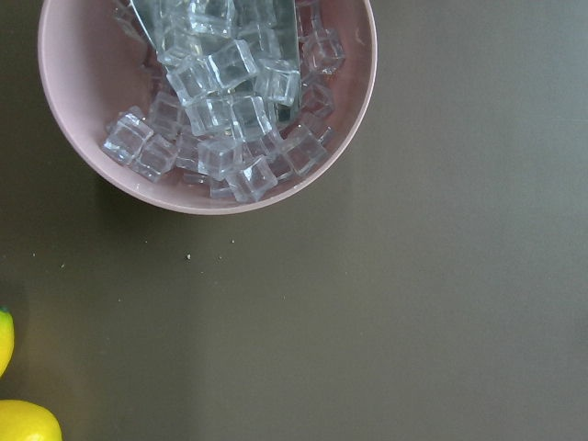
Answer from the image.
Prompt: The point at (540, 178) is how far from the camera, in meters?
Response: ~0.360m

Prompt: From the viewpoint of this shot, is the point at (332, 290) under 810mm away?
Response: yes

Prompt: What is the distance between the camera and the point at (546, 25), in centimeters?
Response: ~36.3cm

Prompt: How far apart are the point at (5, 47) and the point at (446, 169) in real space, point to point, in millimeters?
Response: ~370mm

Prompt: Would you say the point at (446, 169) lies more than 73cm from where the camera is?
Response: no

